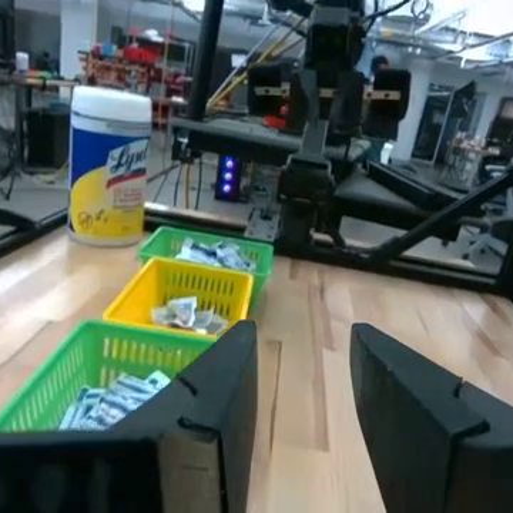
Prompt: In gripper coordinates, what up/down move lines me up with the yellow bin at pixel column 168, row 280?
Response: 14.2 cm down

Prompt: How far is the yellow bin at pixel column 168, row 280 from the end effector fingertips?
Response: roughly 42.7 cm

